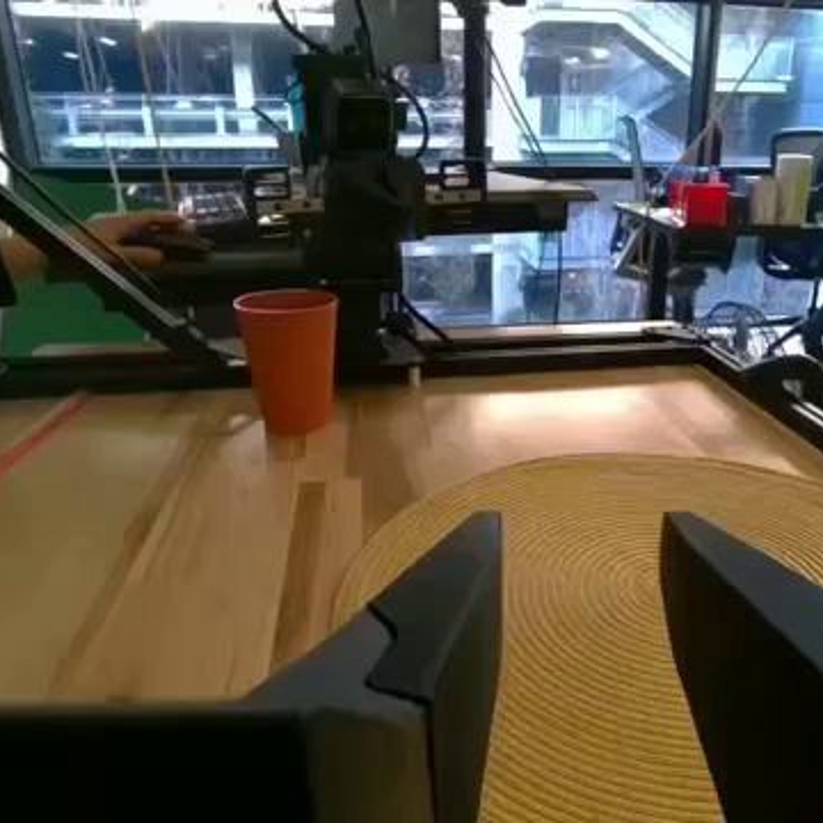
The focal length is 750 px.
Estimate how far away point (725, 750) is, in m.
0.08
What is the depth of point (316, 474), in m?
0.54
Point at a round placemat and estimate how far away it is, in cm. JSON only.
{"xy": [595, 757], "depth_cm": 29.5}
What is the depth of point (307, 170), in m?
0.60
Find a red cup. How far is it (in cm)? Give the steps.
Position in the image: (286, 318)
Edge pixels: (248, 362), (332, 362)
Span in the image = 332 − 248 = 84 px
Physical span ≈ 6.5 cm
Distance = focal length × physical span / span in the image = 750 × 6.5 / 84 = 58.0 cm
